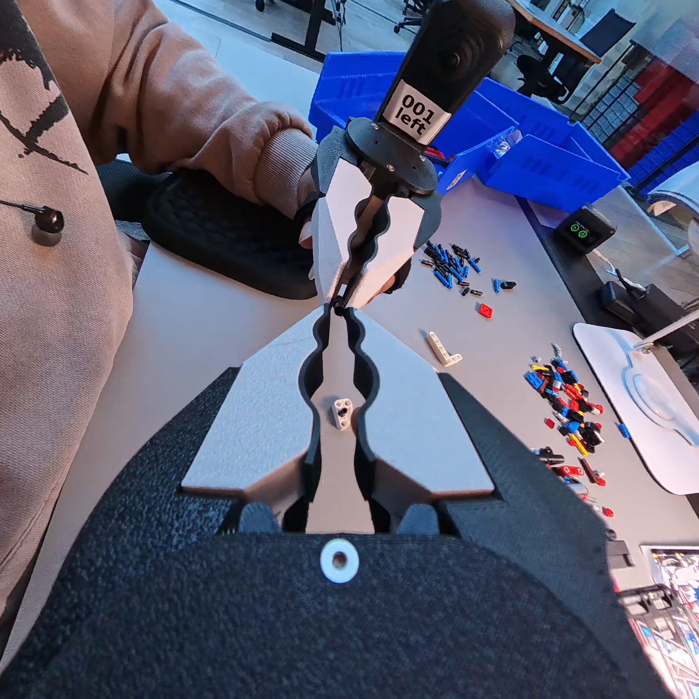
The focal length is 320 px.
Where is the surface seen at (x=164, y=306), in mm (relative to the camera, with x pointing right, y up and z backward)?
(-150, 36, -253)

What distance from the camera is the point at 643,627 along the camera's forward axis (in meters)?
0.20

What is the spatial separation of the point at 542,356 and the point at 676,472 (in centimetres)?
19.1

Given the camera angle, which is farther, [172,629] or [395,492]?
[395,492]

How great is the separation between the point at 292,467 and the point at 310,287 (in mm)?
251

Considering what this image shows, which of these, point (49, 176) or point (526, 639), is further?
point (49, 176)

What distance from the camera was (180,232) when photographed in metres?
0.27

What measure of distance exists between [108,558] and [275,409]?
4.0 cm

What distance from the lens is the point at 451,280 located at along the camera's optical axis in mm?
408

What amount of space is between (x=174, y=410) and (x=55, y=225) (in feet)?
0.42

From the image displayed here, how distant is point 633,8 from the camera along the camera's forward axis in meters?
3.79

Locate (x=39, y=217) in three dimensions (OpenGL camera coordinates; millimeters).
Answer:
(-167, 71, -165)

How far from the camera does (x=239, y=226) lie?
0.30 m

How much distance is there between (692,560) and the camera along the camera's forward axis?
12.38 inches

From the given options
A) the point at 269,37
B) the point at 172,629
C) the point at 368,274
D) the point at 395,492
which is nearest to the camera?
the point at 172,629

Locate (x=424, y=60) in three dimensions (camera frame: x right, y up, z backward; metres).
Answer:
(0.043, 0.167, -0.179)

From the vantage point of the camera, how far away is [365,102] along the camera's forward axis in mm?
497

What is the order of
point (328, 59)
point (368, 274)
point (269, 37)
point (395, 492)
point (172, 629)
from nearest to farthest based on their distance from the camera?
point (172, 629) → point (395, 492) → point (368, 274) → point (328, 59) → point (269, 37)

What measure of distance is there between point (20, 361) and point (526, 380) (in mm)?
426

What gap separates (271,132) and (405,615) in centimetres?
31.8

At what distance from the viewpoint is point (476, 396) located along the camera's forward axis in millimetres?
331

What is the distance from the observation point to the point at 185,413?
8.1 cm
